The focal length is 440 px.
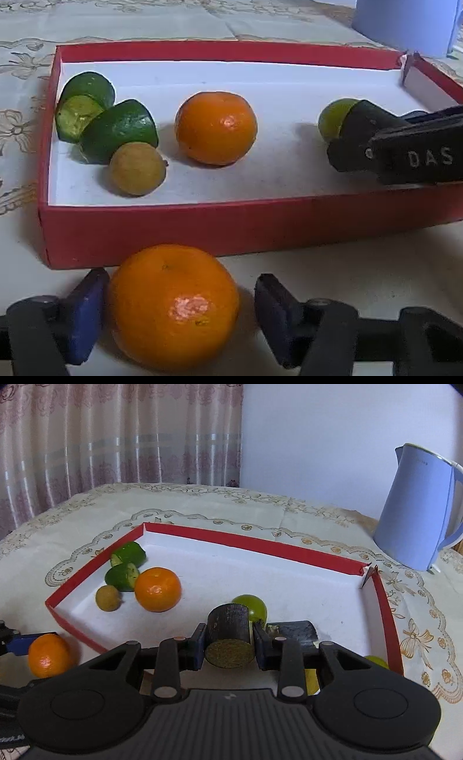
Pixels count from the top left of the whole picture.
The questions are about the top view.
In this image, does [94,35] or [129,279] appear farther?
[94,35]

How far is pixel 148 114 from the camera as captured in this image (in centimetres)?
22.8

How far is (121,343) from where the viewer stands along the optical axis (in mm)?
125

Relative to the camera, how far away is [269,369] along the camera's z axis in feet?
0.476

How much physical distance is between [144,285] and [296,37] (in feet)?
1.419

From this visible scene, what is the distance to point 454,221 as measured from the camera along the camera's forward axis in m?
0.232

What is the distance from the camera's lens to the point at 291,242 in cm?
19.3

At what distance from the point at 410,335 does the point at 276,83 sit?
288 millimetres

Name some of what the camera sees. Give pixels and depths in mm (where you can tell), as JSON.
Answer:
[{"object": "red tray", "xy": [257, 224], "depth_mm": 179}, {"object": "small brown fruit", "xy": [137, 171], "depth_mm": 201}, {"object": "round green fruit", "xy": [336, 118]}, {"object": "loose orange", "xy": [174, 306], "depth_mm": 120}]

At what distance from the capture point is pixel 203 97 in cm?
23.3

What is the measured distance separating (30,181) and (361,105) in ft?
0.605

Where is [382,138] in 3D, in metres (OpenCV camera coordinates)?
(0.059, -0.019, 0.162)

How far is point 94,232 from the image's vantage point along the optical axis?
6.27 inches

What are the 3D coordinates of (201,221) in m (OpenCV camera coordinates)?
(-0.011, 0.013, 0.169)

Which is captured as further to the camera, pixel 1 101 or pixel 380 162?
pixel 1 101

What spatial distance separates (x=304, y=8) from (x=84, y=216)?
585mm

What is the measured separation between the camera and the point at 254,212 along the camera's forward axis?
0.173 metres

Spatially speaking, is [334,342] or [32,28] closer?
[334,342]
